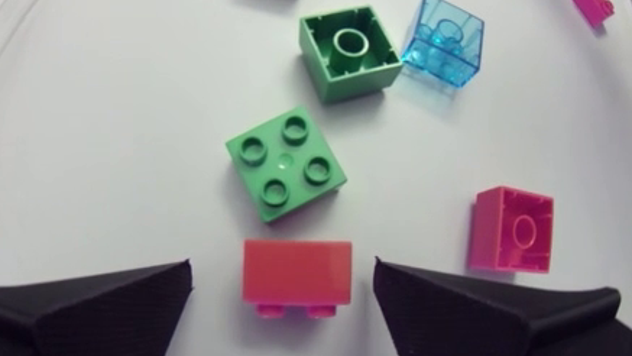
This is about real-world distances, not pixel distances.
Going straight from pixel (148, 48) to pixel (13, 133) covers 3.6 inches.
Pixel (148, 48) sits 5.3 inches from the camera.
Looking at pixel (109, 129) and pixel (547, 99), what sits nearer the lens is pixel (109, 129).
